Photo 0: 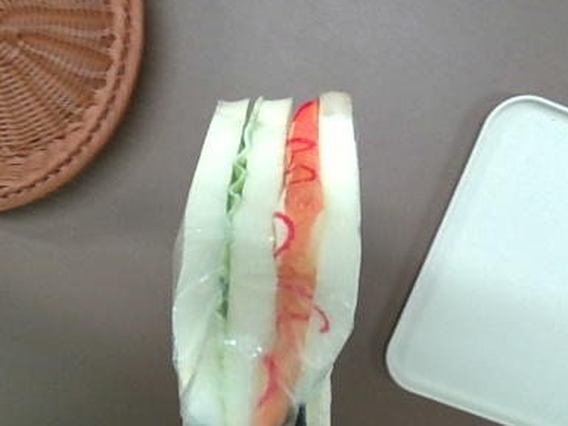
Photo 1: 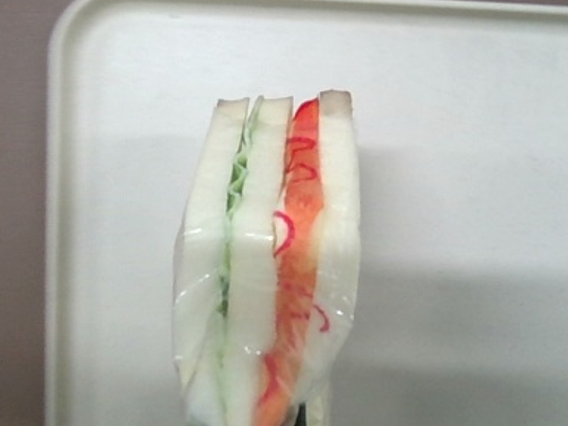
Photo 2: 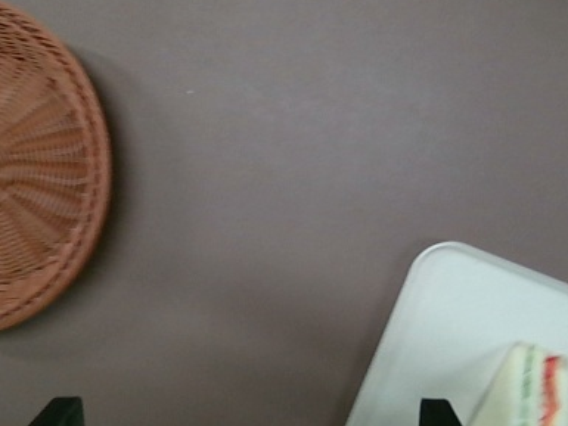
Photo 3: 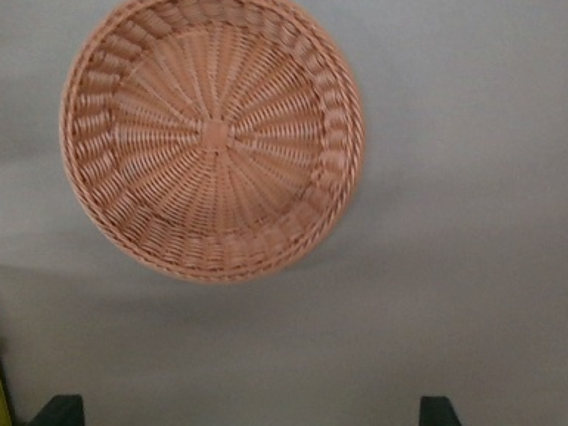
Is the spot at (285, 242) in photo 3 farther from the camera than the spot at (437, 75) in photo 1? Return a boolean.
true
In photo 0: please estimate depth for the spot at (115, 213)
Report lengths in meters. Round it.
0.49
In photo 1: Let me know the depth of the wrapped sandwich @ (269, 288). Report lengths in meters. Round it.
0.15
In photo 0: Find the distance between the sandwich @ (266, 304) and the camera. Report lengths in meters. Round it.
0.14
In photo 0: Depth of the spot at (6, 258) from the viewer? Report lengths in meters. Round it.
0.51
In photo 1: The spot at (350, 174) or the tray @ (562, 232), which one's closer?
spot at (350, 174)
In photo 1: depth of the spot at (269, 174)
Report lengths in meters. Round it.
0.18
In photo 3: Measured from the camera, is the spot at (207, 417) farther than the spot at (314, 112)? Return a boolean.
true
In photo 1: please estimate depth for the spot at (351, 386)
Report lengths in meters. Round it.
0.28
